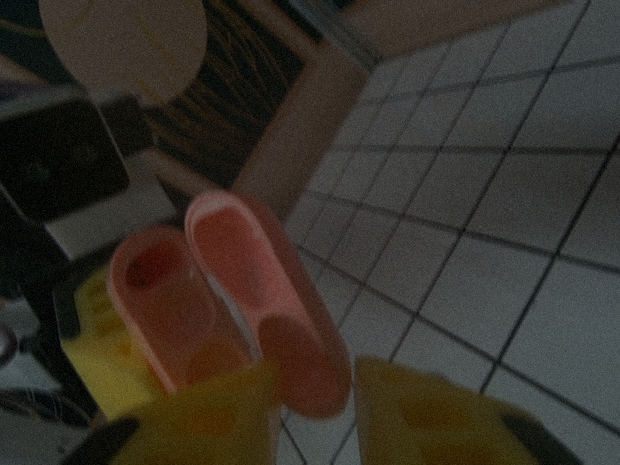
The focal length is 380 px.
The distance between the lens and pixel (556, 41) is 422 mm.
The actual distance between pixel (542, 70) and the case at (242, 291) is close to 469 mm.
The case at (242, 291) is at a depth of 92 mm.
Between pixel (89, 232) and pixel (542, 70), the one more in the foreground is pixel (89, 232).
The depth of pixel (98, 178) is 153 mm.
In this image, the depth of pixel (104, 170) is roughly 153 mm.
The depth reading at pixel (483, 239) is 375 mm.
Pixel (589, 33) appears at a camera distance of 392 mm.
